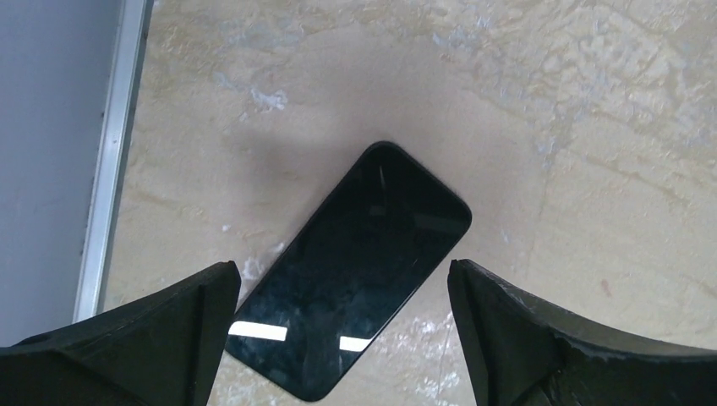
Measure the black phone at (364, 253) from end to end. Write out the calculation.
Actual size: about 14.9 cm
Edges: (264, 376), (430, 173)
Size in pixels = sqrt((430 - 264)^2 + (376 - 173)^2) = 262 px
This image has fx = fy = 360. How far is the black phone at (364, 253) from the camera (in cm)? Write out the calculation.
Depth = focal length * actual size / size in pixels = 360 * 14.9 / 262 = 20.5 cm
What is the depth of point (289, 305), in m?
0.203
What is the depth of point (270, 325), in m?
0.204
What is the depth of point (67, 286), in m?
0.197
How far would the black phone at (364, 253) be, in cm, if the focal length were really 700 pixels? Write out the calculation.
Depth = focal length * actual size / size in pixels = 700 * 14.9 / 262 = 39.8 cm
